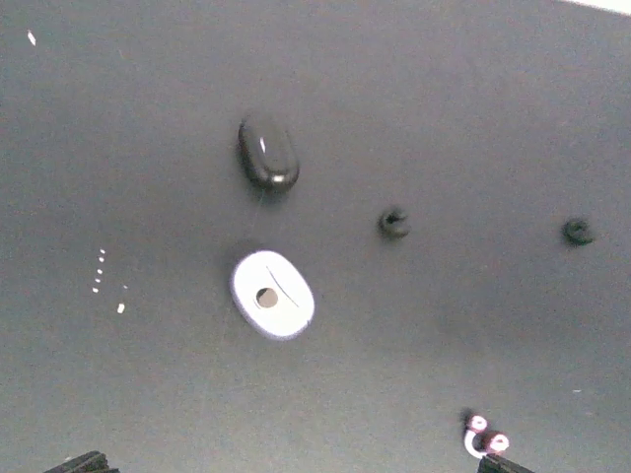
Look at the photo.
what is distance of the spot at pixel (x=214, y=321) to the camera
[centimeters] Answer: Around 28.7 cm
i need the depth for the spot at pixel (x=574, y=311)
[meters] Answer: Around 0.383 m
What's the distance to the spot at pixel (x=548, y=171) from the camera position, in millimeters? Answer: Around 436 mm
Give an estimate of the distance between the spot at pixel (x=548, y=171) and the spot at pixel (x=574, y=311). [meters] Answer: Around 0.141 m
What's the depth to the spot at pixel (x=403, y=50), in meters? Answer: Around 0.437 m
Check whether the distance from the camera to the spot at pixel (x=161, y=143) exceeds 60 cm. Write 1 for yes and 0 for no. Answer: 0
